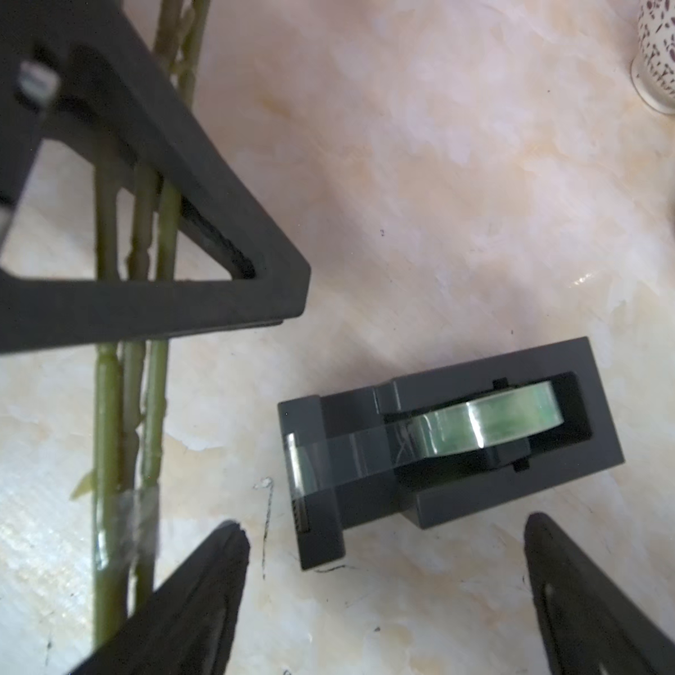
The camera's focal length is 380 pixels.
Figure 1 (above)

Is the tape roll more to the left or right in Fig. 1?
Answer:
right
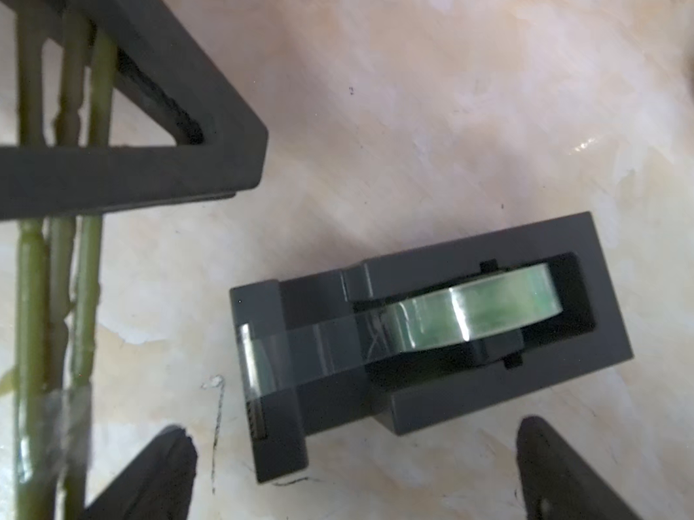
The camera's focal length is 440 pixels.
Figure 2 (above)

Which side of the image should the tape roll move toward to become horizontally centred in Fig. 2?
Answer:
left
